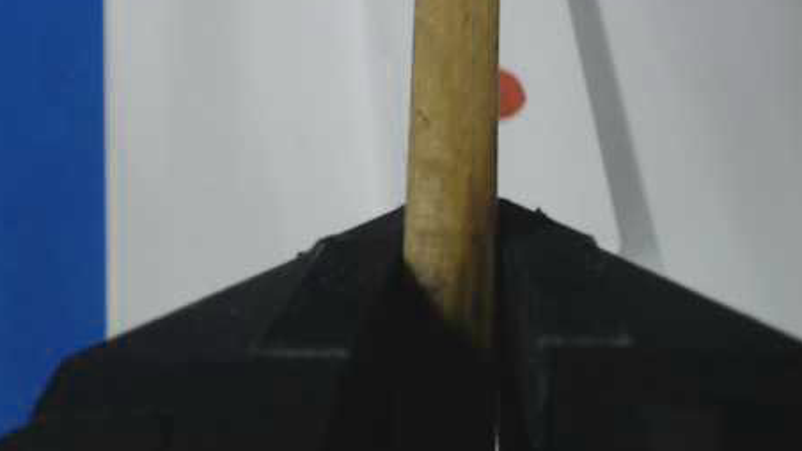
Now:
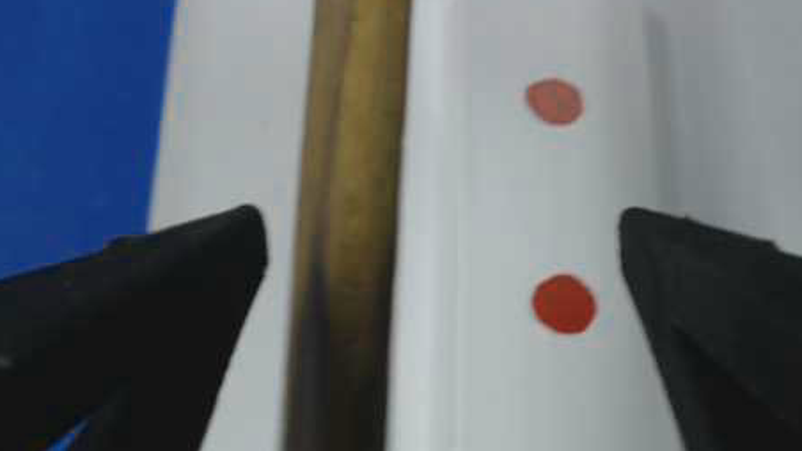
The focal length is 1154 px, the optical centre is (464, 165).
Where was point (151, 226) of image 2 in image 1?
out of view
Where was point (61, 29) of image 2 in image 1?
out of view
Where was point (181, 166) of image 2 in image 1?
out of view
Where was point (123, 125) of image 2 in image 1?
out of view
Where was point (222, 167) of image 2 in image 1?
out of view
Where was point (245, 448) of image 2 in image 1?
[210, 92]
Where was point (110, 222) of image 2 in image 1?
out of view
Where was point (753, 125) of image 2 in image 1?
out of view
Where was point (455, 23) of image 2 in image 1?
out of view
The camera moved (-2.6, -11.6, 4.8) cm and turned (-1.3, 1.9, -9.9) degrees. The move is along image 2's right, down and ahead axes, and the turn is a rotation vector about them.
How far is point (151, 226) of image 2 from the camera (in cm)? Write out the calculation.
Same point in image 1: out of view, so can't triangulate
Estimated depth ≈ 31.8 cm
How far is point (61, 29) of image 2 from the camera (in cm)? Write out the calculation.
Same point in image 1: out of view, so can't triangulate
Estimated depth ≈ 34.6 cm
